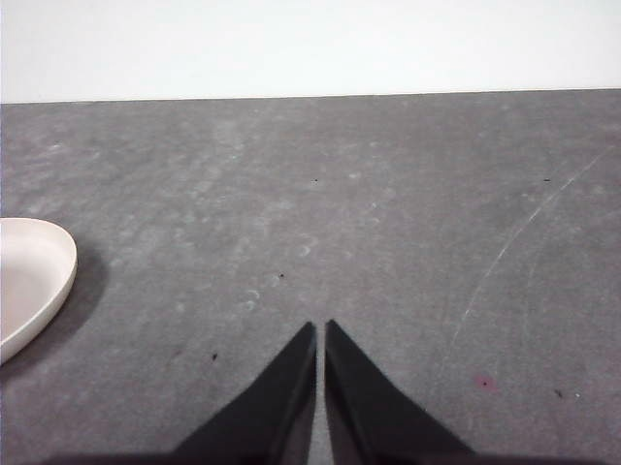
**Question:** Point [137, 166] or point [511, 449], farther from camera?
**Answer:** point [137, 166]

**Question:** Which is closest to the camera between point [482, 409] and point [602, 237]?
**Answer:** point [482, 409]

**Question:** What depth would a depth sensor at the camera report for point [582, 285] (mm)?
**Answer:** approximately 306 mm

